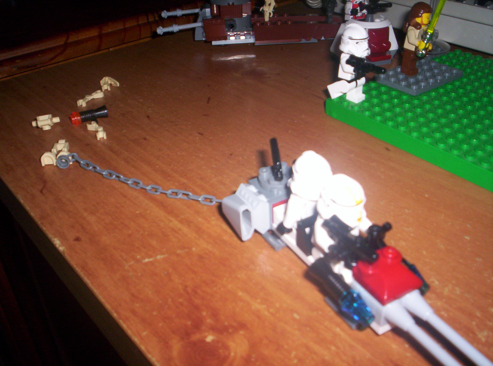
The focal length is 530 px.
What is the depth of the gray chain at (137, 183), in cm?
25.3
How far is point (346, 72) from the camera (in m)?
0.286
